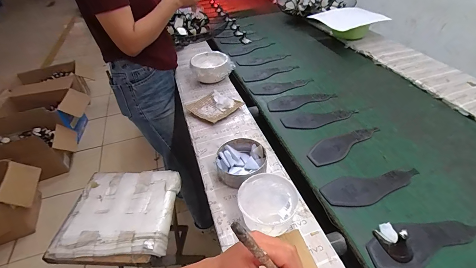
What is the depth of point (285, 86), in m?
0.941
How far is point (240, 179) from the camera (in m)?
0.578
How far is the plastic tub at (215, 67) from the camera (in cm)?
96.7
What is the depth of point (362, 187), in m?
0.582
